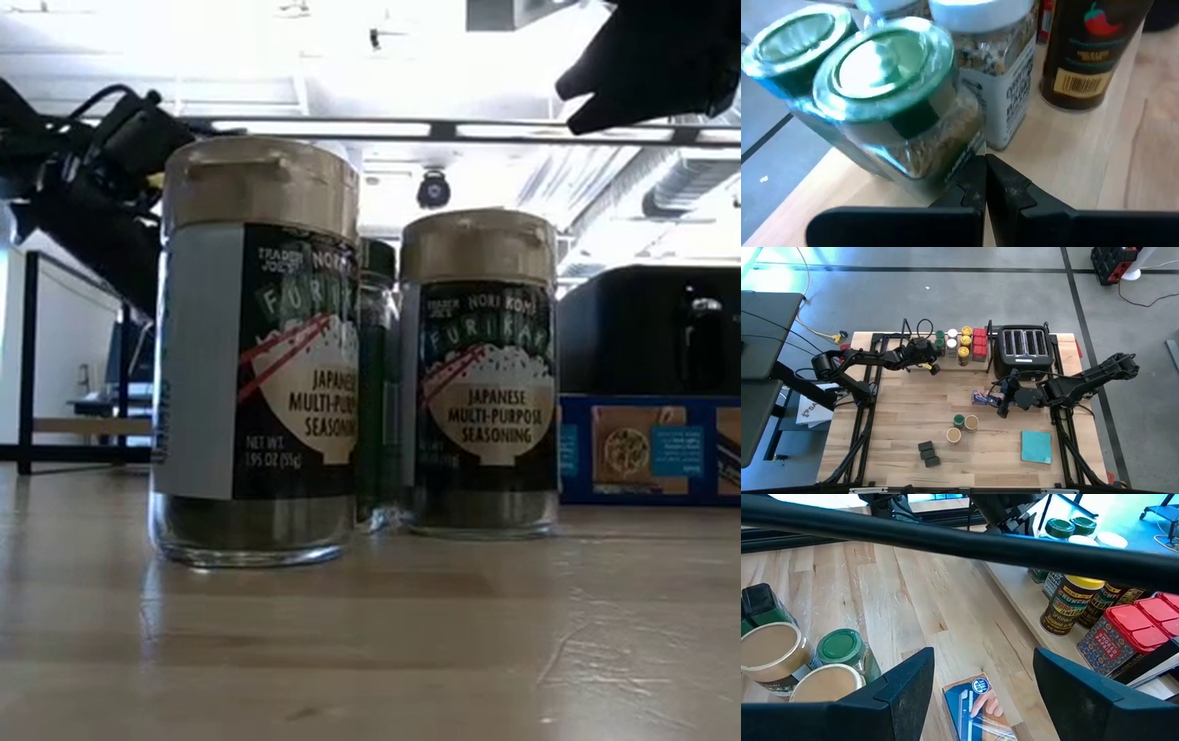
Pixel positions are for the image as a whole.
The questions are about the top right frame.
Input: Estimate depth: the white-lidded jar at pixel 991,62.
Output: 96 millimeters or so.
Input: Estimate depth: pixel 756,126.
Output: 1517 millimeters or so.
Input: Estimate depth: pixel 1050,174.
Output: 148 millimeters or so.
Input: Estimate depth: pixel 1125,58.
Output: 195 millimeters or so.
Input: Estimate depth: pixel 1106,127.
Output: 161 millimeters or so.
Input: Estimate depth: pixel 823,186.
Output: 170 millimeters or so.
